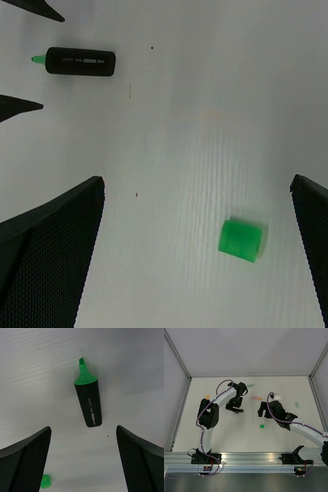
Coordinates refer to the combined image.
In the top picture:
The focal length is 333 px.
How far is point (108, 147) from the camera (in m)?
0.319
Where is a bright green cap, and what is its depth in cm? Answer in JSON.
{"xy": [239, 240], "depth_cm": 26.0}
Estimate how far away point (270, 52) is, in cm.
26.9
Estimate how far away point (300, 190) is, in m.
0.138
